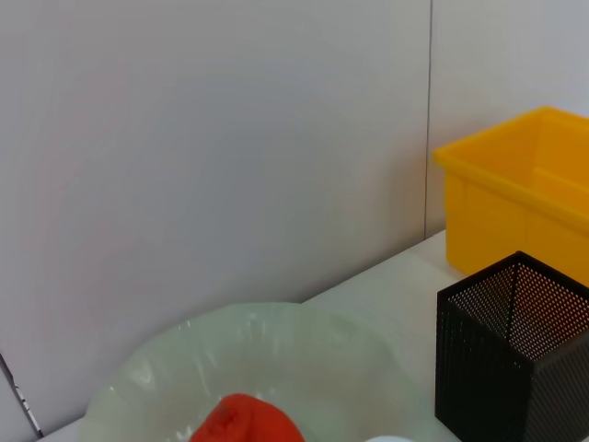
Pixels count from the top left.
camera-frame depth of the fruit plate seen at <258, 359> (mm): 424
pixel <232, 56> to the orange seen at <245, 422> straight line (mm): 240
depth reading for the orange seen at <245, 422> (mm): 334
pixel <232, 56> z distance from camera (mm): 388
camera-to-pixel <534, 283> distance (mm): 364
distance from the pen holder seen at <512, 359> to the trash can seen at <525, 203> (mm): 149
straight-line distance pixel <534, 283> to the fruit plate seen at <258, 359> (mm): 201
